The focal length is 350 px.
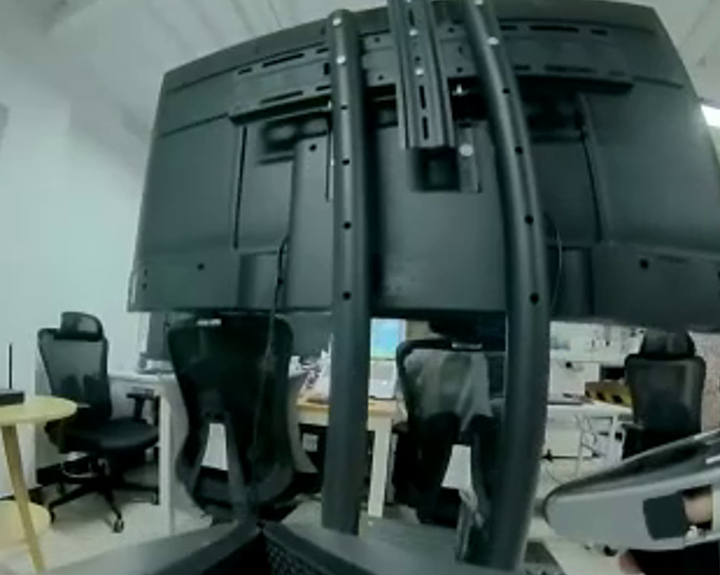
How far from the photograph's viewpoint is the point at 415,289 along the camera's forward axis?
51.4cm

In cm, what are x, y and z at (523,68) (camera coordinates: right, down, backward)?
(25.4, -32.5, -50.5)

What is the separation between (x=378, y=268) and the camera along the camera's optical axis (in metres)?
0.53

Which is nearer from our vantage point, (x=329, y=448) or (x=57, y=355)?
(x=329, y=448)

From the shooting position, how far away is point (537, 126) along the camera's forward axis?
1.874 ft

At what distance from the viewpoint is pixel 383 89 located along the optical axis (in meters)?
0.55

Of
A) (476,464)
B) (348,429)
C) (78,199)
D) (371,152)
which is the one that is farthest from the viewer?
(78,199)

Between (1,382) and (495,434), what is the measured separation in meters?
2.16

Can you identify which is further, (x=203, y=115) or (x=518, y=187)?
(x=203, y=115)

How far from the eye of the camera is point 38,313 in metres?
1.33

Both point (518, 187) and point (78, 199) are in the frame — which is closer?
point (518, 187)

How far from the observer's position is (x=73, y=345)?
4.996 feet

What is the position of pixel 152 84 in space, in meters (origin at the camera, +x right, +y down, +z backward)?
(-1.407, -1.587, -2.181)

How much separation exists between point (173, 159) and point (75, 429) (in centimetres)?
153.2

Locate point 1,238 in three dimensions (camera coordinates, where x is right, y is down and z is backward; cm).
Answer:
(-165.5, -32.7, -112.5)

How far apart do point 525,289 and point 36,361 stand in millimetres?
2064

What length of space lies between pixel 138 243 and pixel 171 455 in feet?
3.32

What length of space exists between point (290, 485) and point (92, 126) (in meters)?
2.42

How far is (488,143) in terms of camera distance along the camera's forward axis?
547 mm

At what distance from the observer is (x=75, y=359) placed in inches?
59.69

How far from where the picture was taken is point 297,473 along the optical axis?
1.08 meters

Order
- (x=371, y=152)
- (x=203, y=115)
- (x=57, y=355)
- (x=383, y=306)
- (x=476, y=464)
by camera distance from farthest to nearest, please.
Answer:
(x=57, y=355), (x=476, y=464), (x=203, y=115), (x=371, y=152), (x=383, y=306)

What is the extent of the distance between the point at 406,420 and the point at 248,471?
65.1cm
